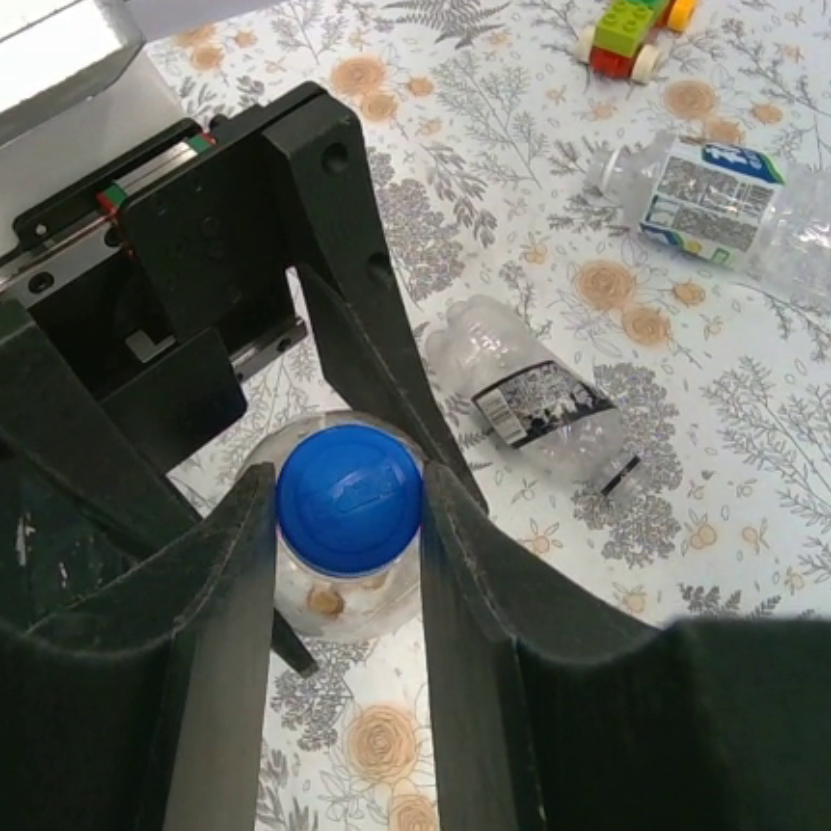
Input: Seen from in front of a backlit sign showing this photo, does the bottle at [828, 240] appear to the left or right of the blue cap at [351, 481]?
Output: right
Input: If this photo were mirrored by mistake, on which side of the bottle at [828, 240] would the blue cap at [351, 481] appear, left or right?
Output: right
